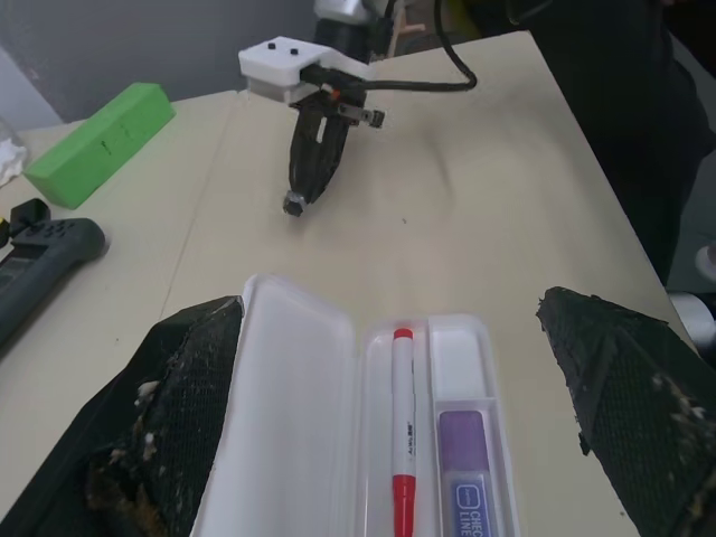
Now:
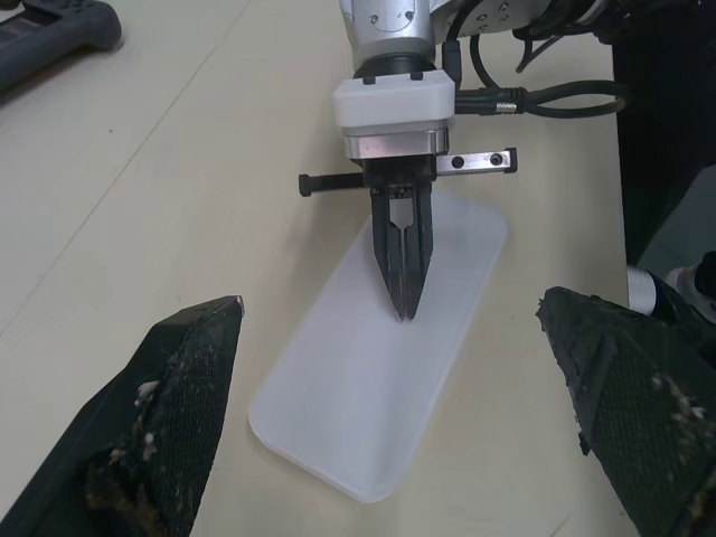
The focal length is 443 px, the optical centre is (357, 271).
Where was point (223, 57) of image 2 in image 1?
[201, 229]
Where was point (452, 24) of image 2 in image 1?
moved
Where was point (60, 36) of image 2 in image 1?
[50, 264]
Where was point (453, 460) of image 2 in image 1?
out of view
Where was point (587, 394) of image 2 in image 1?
on the gripper
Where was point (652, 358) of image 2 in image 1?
on the gripper
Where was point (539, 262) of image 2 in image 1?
hidden
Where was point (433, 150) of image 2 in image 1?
moved
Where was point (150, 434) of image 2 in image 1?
on the gripper
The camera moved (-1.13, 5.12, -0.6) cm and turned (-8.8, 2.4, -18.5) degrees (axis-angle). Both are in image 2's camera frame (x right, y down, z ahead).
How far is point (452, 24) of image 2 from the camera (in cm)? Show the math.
Match in image 1: it moved, so can't triangulate
Depth by eye ~ 23.7 cm
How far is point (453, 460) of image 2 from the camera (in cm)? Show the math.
Match in image 1: out of view, so can't triangulate
Depth by eye ~ 23.0 cm
